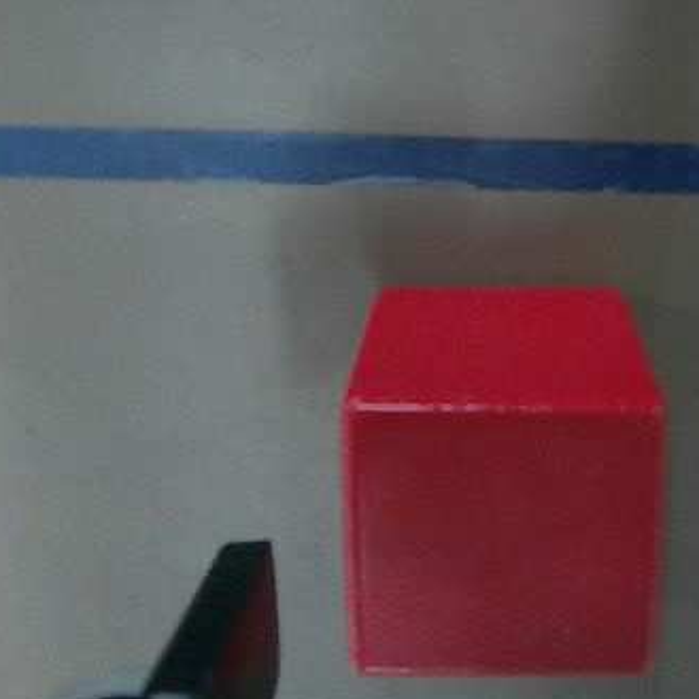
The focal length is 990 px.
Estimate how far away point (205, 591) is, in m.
0.127
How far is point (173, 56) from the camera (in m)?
0.182
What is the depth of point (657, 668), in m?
0.218
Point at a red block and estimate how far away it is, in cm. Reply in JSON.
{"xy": [500, 408], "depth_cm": 15.0}
